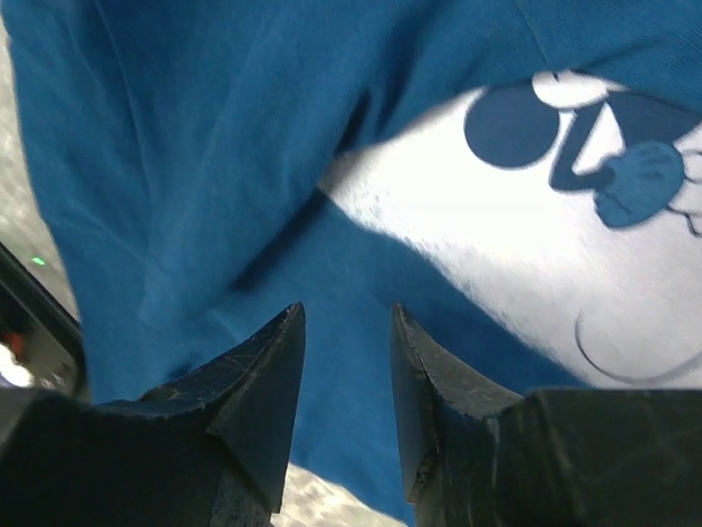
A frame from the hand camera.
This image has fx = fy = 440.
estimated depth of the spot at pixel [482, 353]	15.8cm
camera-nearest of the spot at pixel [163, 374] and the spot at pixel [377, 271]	the spot at pixel [377, 271]
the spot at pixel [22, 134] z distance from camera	23.9cm
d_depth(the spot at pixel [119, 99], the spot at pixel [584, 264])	6.9cm
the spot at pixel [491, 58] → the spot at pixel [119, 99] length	16.6cm
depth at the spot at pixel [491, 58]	12.0cm
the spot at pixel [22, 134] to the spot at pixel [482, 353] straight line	26.0cm
